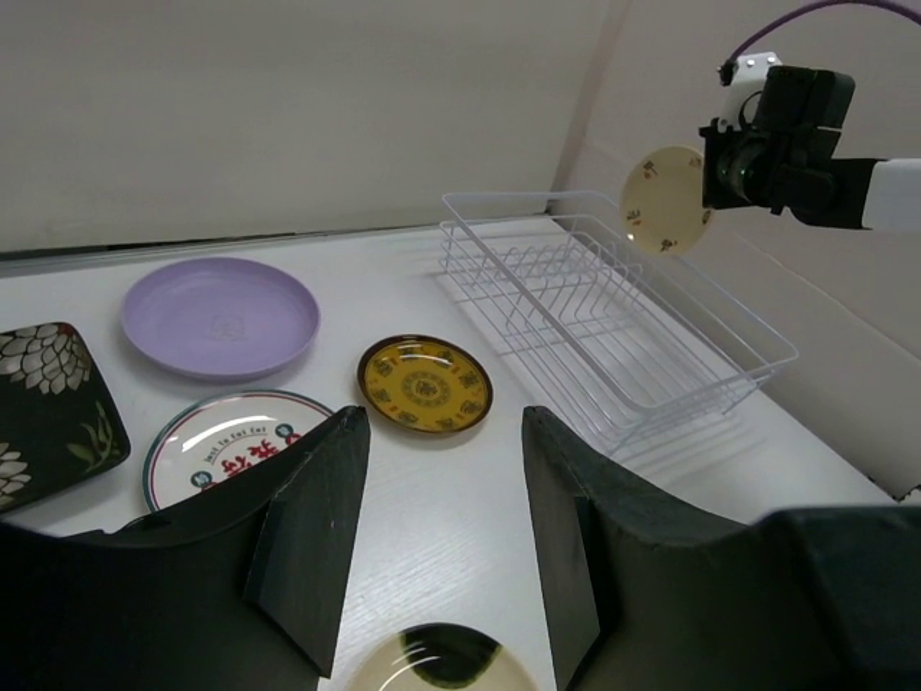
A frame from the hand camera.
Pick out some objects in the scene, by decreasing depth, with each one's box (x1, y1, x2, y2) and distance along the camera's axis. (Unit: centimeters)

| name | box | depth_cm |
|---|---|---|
| white wire dish rack | [442, 191, 797, 458] | 80.0 |
| brown patterned plate | [357, 335, 494, 433] | 62.8 |
| purple plate | [122, 258, 319, 380] | 61.4 |
| white plate | [144, 390, 332, 511] | 50.6 |
| black floral square plate | [0, 322, 130, 512] | 46.3 |
| cream and black plate | [348, 623, 537, 691] | 41.0 |

